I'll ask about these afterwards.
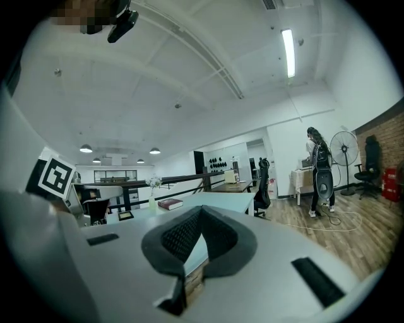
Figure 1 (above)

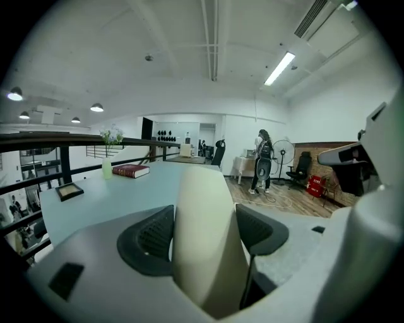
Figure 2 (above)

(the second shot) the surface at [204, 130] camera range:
4.86 m
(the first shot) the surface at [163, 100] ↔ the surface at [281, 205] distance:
4.34 m
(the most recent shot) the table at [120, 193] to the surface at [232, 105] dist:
3.28 m
